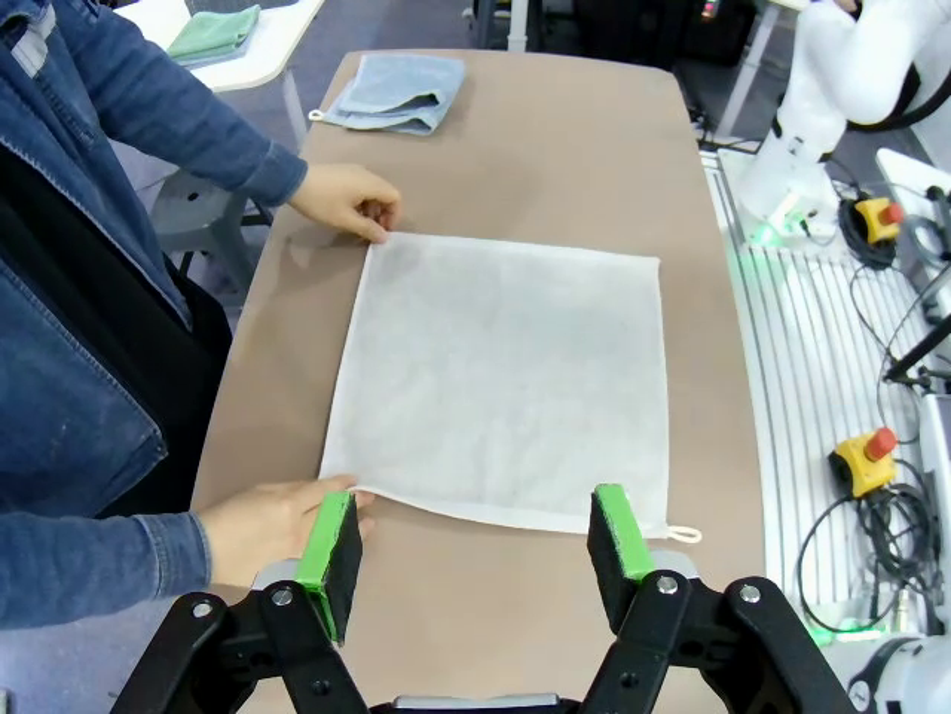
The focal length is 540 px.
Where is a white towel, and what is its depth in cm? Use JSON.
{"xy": [505, 372], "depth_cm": 57.2}
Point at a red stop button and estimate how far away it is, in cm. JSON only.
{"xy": [878, 446], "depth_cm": 57.5}
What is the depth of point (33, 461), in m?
0.325
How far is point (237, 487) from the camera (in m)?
0.515
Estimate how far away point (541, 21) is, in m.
1.986
